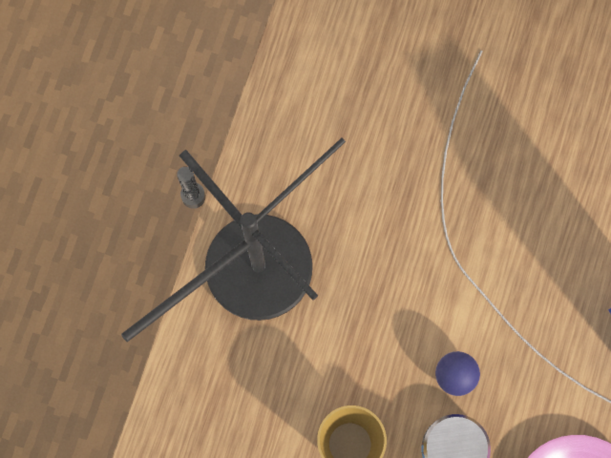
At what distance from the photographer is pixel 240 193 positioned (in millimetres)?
1595

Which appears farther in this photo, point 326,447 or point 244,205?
point 244,205

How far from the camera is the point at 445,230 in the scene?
5.173ft

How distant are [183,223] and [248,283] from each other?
903mm

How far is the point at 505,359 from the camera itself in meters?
1.54

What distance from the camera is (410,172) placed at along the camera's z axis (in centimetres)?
160.0

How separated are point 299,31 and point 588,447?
686 mm

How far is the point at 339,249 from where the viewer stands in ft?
5.17

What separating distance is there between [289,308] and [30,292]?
3.323 feet

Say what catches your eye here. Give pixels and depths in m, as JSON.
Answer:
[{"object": "bolt", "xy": [190, 189], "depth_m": 1.457}]

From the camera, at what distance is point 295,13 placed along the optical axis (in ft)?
5.44

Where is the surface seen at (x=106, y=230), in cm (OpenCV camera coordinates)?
(-41.2, 0.3, 243.0)

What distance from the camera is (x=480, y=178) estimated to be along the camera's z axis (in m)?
1.60

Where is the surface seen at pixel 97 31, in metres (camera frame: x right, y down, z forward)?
(-0.448, -0.427, 2.536)

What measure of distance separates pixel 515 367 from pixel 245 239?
1.350 ft

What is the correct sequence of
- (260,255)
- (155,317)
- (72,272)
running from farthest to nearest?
(72,272), (260,255), (155,317)

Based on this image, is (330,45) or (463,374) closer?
(463,374)

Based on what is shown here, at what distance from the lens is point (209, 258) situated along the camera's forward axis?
1.56 m
